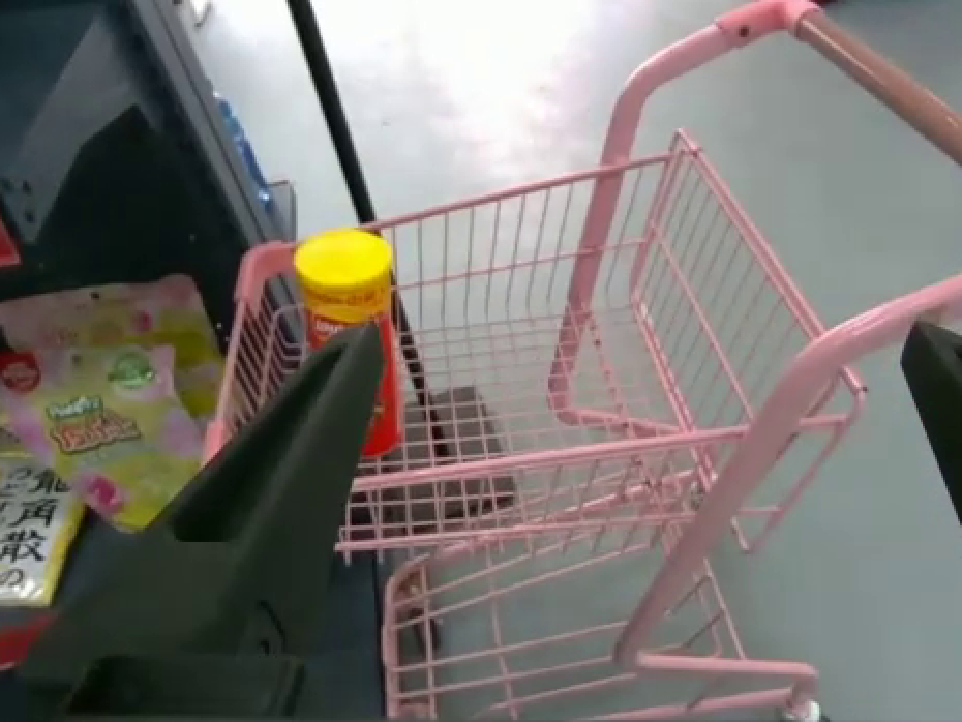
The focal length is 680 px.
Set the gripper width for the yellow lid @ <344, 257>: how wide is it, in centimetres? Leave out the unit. 6.9
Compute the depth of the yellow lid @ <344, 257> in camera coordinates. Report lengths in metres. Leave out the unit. 0.504
